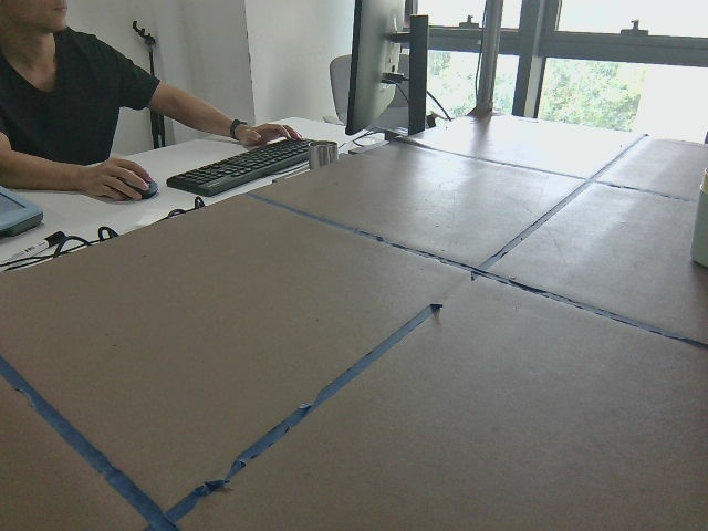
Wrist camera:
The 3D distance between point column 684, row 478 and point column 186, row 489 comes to 31 centimetres.
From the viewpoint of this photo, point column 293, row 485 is 32 centimetres away.
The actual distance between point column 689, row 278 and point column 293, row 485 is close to 48 centimetres.
